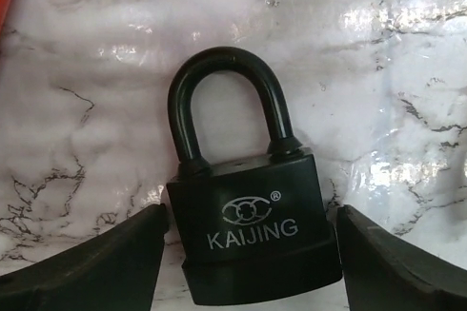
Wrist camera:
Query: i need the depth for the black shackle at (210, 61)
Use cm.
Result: 13.1
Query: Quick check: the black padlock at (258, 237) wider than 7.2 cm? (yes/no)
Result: no
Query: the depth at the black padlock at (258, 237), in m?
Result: 0.131
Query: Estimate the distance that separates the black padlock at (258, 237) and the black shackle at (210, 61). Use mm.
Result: 64
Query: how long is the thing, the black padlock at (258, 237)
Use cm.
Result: 9.1
